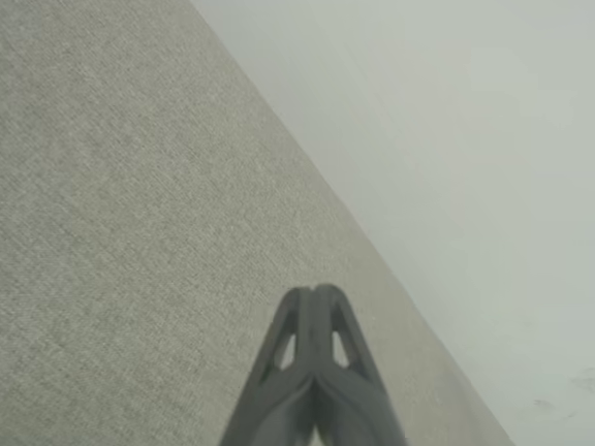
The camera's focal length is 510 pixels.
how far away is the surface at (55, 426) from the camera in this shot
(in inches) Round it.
about 7 in

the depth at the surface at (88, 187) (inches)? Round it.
about 9 in

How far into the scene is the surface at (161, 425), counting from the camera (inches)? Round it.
about 8 in

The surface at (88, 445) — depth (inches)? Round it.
about 7 in

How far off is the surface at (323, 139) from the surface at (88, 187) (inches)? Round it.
about 18 in

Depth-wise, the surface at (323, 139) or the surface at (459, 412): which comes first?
the surface at (459, 412)

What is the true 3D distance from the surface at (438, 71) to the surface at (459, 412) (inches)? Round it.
about 15 in

